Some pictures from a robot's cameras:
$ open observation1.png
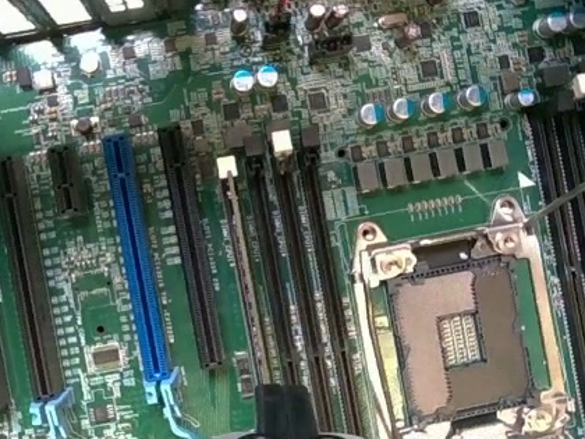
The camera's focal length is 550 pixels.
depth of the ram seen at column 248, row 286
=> The camera sees the ram seen at column 248, row 286 at a depth of 20.9 centimetres.
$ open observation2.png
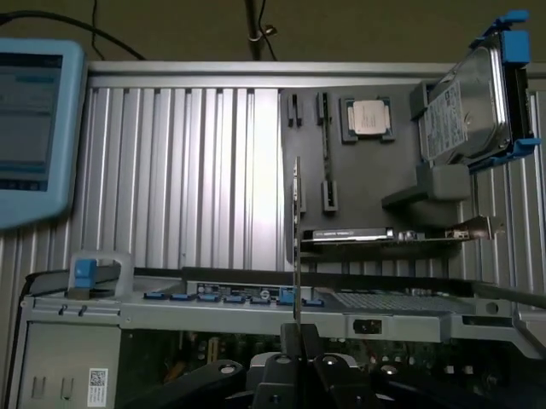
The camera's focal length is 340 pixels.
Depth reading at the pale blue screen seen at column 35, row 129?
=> The estimated depth of the pale blue screen seen at column 35, row 129 from the camera is 38.7 centimetres.
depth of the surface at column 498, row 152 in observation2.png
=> The camera is separated from the surface at column 498, row 152 in observation2.png by 27.2 centimetres.
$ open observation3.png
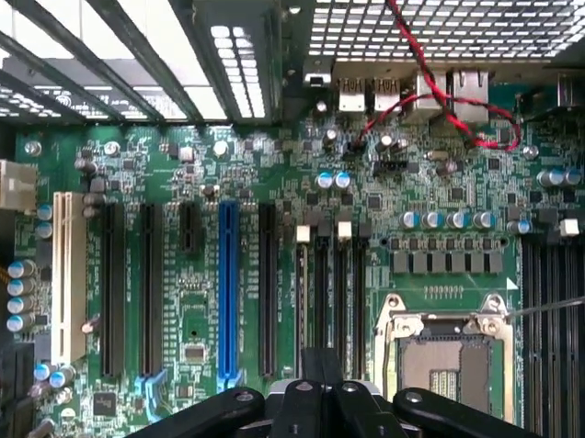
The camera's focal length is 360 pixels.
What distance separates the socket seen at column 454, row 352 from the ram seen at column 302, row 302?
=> The distance separating the socket seen at column 454, row 352 and the ram seen at column 302, row 302 is roughly 8.7 centimetres.
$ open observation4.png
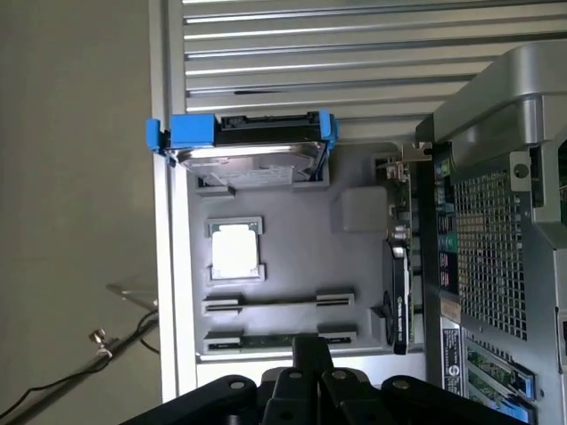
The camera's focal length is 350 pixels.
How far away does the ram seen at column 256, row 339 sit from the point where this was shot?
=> Looking through the camera, the ram seen at column 256, row 339 is about 35.3 centimetres away.
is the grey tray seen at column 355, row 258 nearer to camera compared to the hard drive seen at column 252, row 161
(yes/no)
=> no
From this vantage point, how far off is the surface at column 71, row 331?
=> Judging by eye, the surface at column 71, row 331 is 118.4 centimetres from the camera.
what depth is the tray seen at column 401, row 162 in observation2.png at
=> The z-distance from the camera to the tray seen at column 401, row 162 in observation2.png is 40.9 centimetres.
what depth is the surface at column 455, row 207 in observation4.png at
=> The surface at column 455, row 207 in observation4.png sits 31.1 centimetres from the camera.
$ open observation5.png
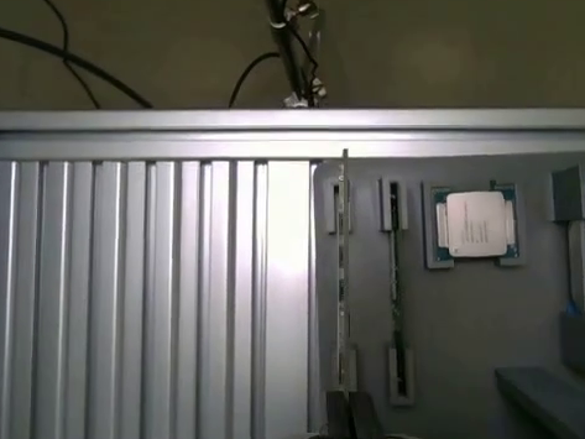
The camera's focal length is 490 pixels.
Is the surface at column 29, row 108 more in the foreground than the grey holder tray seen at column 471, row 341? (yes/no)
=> no
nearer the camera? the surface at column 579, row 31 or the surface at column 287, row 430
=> Looking at the surface at column 579, row 31 and the surface at column 287, row 430, what sits nearer the lens is the surface at column 287, row 430.
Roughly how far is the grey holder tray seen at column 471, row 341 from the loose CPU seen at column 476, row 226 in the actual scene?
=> The distance separating the grey holder tray seen at column 471, row 341 and the loose CPU seen at column 476, row 226 is roughly 7.9 centimetres.
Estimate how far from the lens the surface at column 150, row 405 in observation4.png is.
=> Measured from the camera, the surface at column 150, row 405 in observation4.png is 115.0 centimetres away.
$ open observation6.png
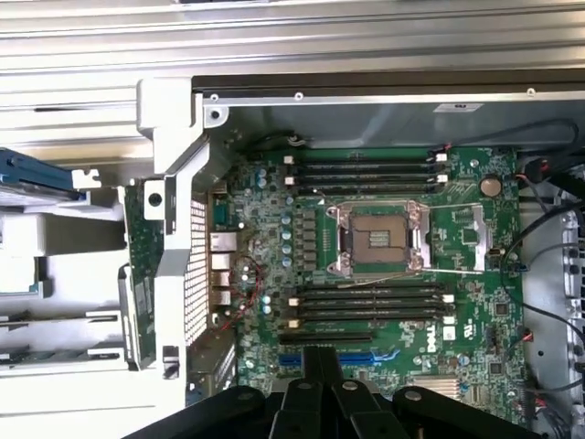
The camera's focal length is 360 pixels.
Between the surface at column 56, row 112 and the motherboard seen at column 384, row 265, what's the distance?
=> The 3D distance between the surface at column 56, row 112 and the motherboard seen at column 384, row 265 comes to 38.3 centimetres.
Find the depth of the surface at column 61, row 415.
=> The surface at column 61, row 415 lies at roughly 37.0 centimetres from the camera.
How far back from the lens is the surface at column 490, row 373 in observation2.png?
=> Judging by eye, the surface at column 490, row 373 in observation2.png is 34.2 centimetres from the camera.
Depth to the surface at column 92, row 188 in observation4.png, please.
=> Looking through the camera, the surface at column 92, row 188 in observation4.png is about 121.0 centimetres away.
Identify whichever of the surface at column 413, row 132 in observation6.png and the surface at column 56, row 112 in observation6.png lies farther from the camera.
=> Out of the surface at column 413, row 132 in observation6.png and the surface at column 56, row 112 in observation6.png, the one further from the camera is the surface at column 56, row 112 in observation6.png.
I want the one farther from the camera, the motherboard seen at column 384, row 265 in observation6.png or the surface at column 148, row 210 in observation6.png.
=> Of the two, the motherboard seen at column 384, row 265 in observation6.png and the surface at column 148, row 210 in observation6.png, the farther is the motherboard seen at column 384, row 265 in observation6.png.
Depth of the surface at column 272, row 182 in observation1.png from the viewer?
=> Seen from the camera, the surface at column 272, row 182 in observation1.png lies at a depth of 21.0 centimetres.
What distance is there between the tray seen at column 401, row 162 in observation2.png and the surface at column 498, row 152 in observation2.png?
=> The straight-line distance between the tray seen at column 401, row 162 in observation2.png and the surface at column 498, row 152 in observation2.png is 14.0 centimetres.
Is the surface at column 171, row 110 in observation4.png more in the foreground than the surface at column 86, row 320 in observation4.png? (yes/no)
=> yes
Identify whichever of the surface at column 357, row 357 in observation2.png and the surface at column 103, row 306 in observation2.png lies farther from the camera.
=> Of the surface at column 357, row 357 in observation2.png and the surface at column 103, row 306 in observation2.png, the more remote from the camera is the surface at column 357, row 357 in observation2.png.
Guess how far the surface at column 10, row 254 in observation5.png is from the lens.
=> The depth of the surface at column 10, row 254 in observation5.png is 35.9 centimetres.
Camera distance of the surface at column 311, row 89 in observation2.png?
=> Along the camera's viewing axis, the surface at column 311, row 89 in observation2.png is 42.6 centimetres out.
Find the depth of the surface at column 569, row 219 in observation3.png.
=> The depth of the surface at column 569, row 219 in observation3.png is 18.2 centimetres.
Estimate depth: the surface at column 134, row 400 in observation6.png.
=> The surface at column 134, row 400 in observation6.png has a depth from the camera of 36.8 centimetres.
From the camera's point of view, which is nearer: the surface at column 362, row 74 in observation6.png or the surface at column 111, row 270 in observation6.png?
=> In the depth comparison of the surface at column 362, row 74 in observation6.png and the surface at column 111, row 270 in observation6.png, the closer one is the surface at column 362, row 74 in observation6.png.
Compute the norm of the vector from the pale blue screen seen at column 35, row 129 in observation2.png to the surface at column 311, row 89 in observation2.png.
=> The pale blue screen seen at column 35, row 129 in observation2.png and the surface at column 311, row 89 in observation2.png sit about 33.4 centimetres from each other.
